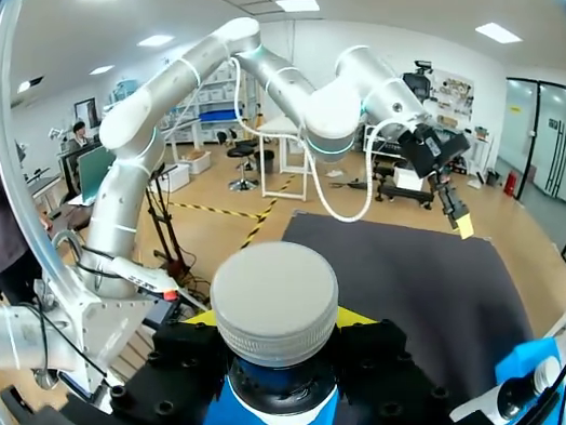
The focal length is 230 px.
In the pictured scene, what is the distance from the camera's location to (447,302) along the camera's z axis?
0.37 meters

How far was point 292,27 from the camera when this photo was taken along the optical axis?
3.09 meters

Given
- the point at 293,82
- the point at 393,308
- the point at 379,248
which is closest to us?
the point at 393,308

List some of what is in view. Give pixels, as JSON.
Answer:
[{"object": "cap", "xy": [275, 301]}]

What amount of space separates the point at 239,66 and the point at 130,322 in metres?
0.64

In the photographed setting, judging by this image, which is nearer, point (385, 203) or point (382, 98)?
point (382, 98)

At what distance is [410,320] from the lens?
1.146ft

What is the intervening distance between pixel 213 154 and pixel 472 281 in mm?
3859

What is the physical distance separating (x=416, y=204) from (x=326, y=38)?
3140 millimetres

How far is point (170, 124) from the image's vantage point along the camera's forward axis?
2.57 m

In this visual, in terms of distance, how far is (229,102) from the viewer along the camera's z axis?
3.72 m

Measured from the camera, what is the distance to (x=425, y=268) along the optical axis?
460 millimetres

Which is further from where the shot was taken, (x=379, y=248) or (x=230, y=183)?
(x=230, y=183)

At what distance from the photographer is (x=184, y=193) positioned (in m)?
2.48

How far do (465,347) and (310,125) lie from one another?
50.5 cm

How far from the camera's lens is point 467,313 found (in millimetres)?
333

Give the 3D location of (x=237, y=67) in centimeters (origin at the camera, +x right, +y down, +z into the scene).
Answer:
(-11.3, -35.3, 46.8)

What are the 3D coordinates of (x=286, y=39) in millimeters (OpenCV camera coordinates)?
(40, -3109, 3235)
